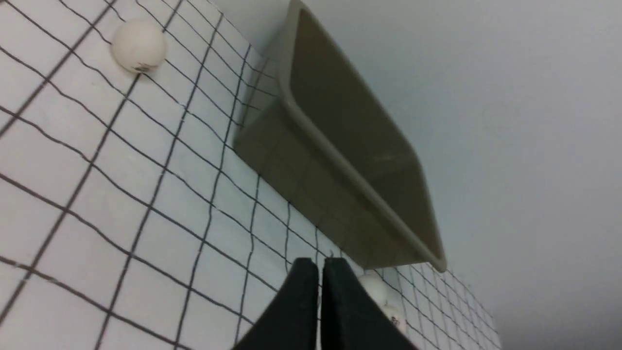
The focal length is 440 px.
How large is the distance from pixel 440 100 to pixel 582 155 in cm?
25.5

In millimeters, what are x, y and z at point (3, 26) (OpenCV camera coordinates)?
(-190, -94, 269)

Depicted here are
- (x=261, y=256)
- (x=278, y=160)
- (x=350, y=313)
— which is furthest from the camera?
(x=278, y=160)

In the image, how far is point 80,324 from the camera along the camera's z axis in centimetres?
22.6

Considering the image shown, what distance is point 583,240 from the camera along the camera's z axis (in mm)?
817

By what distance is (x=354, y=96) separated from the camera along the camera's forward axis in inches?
22.62

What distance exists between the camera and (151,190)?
308 mm

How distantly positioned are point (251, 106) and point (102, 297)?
0.247 m

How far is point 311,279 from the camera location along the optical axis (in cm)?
10.1

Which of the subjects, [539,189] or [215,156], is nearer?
[215,156]

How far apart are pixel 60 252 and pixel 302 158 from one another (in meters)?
0.217

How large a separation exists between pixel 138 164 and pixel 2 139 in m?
0.086

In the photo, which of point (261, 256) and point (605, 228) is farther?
point (605, 228)

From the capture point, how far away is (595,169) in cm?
69.9

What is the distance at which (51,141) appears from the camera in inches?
10.22

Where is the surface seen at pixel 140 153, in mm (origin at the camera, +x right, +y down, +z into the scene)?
(-124, -19, 315)

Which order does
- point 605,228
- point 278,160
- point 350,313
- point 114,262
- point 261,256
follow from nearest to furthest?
1. point 350,313
2. point 114,262
3. point 261,256
4. point 278,160
5. point 605,228

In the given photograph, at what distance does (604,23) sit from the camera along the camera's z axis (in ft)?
1.769

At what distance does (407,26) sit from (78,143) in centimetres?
41.5

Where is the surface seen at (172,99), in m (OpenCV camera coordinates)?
(-0.120, -0.069, 0.376)

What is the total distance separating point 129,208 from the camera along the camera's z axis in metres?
0.285

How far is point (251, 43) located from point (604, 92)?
48.4cm

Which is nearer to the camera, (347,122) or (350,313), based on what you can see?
(350,313)
